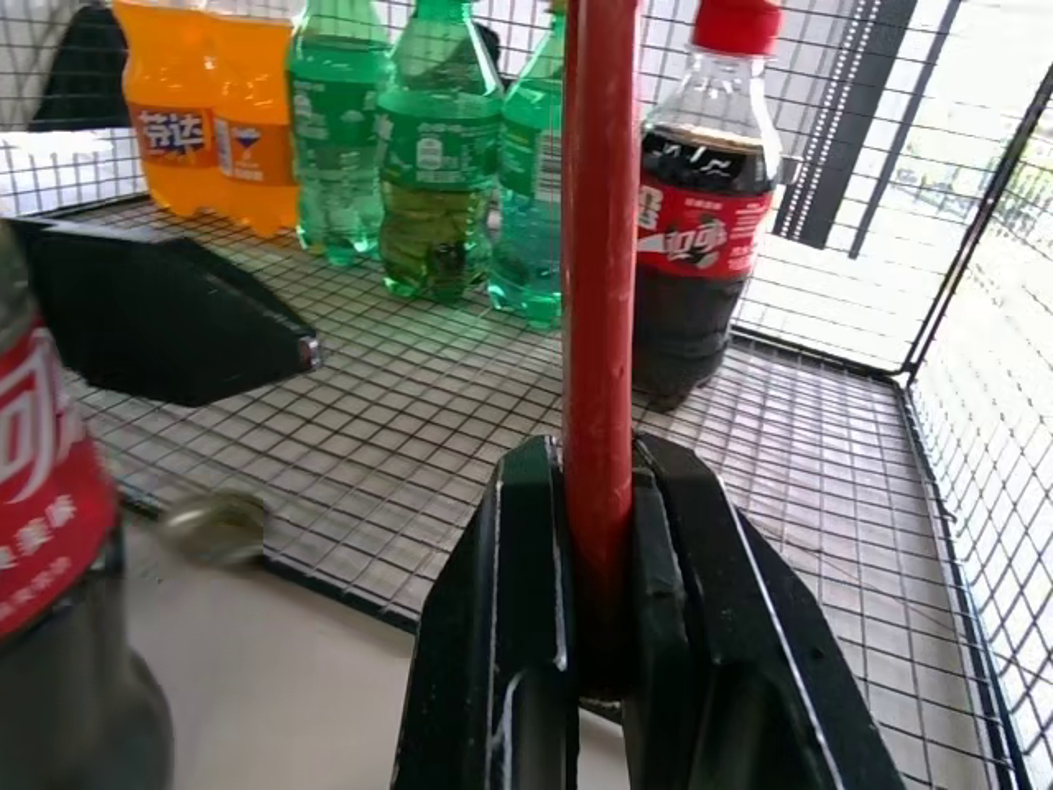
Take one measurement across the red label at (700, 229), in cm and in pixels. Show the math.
Real size ≈ 3.0 cm
Edges: (694, 276), (706, 193)
Size in pixels = sqrt((706 - 694)^2 + (276 - 193)^2) = 84 px
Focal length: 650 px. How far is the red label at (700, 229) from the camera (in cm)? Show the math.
Distance from the camera = focal length * real size / size in pixels = 650 * 3.0 / 84 = 23.2 cm
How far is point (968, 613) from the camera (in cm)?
20.7
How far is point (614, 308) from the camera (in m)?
0.065
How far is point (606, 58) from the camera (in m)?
0.061
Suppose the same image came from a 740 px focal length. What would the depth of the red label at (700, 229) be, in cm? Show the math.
Distance from the camera = focal length * real size / size in pixels = 740 * 3.0 / 84 = 26.4 cm
